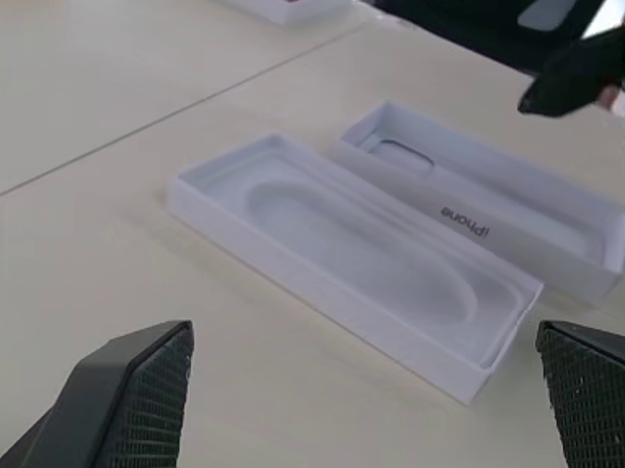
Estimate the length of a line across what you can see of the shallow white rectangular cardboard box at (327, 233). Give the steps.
Real size ≈ 17.3 cm
Edge pixels: (211, 161), (507, 346)
Apparent size = √((507 - 211)² + (346 - 161)²) = 349 px
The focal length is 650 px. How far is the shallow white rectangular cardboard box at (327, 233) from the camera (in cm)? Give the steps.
Depth = focal length × real size / apparent size = 650 × 17.3 / 349 = 32.2 cm
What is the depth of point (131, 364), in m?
0.08
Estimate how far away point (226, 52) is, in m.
0.48
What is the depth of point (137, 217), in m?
0.30
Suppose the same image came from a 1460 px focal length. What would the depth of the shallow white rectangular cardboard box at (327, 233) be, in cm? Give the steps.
Depth = focal length × real size / apparent size = 1460 × 17.3 / 349 = 72.4 cm
